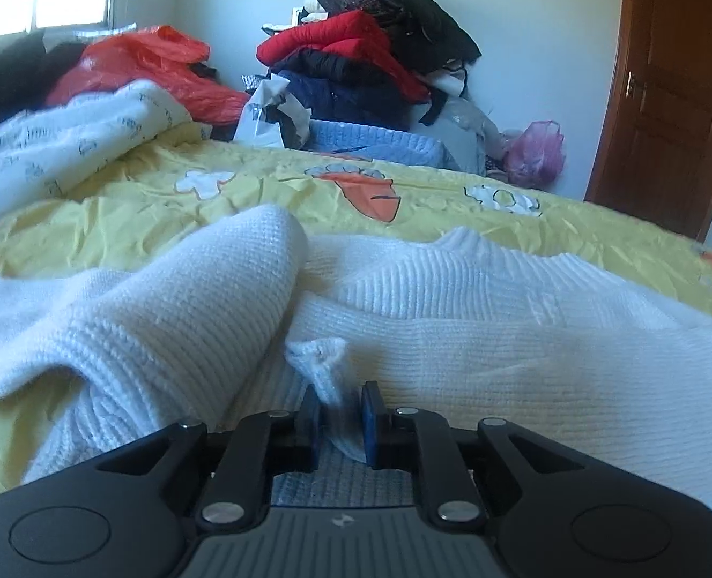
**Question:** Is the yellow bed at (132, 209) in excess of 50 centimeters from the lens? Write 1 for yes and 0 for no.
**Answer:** 0

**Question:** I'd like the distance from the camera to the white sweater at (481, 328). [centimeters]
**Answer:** In this image, the depth of the white sweater at (481, 328) is roughly 20.4 centimeters.

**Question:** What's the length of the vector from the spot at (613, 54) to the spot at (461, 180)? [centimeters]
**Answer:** Measured point to point, the spot at (613, 54) and the spot at (461, 180) are 195.2 centimeters apart.

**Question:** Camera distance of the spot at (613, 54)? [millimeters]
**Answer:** The camera is separated from the spot at (613, 54) by 1526 millimeters.

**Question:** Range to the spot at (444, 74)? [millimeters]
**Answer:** Seen from the camera, the spot at (444, 74) lies at a depth of 1527 millimeters.

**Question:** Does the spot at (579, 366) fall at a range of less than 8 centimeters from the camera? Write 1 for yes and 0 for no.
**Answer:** 0

